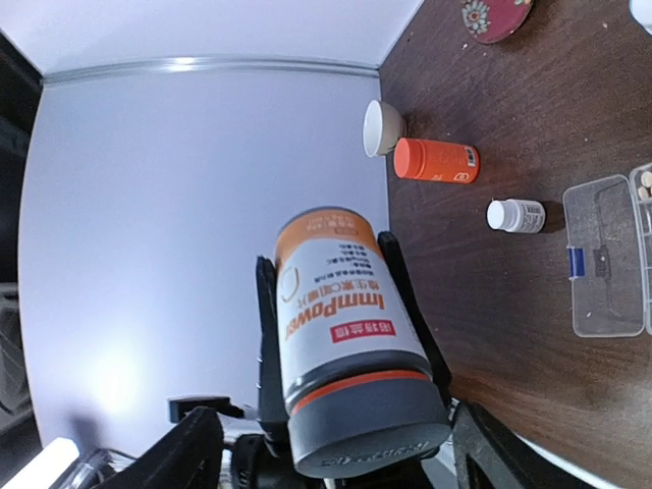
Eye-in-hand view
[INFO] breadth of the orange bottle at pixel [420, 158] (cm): 5.2
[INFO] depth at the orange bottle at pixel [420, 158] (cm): 40.8
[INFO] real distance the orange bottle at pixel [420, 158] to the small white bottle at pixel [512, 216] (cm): 14.6
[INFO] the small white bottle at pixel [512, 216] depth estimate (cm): 30.5
